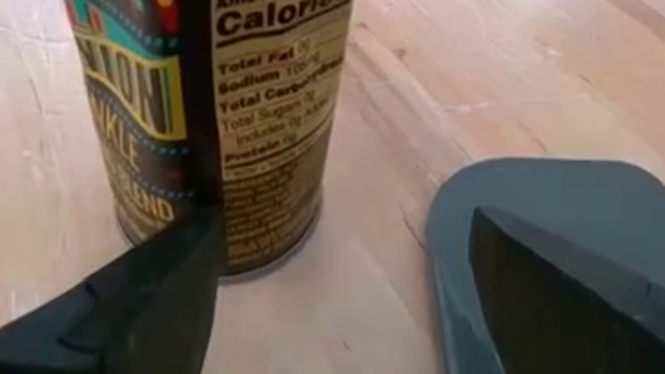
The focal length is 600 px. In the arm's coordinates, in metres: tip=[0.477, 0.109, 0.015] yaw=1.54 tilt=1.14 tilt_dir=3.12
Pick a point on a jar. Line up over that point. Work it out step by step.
Jar: at (199, 31)
Spot straight below the gripper: (348, 305)
Offset right in the image ≈ -0.024 m
Offset up in the image ≈ 0.003 m
Image right, in the arm's axes = (cos(yaw), sin(yaw)) = (cos(1.54), sin(1.54)) = (0.031, 1.000)
Image up, in the arm's axes = (-sin(yaw), cos(yaw)) = (-1.000, 0.031)
Move = offset right × image right + offset up × image up = -0.024 × (0.031, 1.000) + 0.003 × (-1.000, 0.031) = (-0.004, -0.024) m
Target = tip + move = (0.477, 0.109) + (-0.004, -0.024) = (0.473, 0.085) m
Length of the move = √((-0.004)² + (-0.024)²) = 0.024 m
Lined up before moving (within 0.02 m)? 0.024 ≥ 0.02, so no
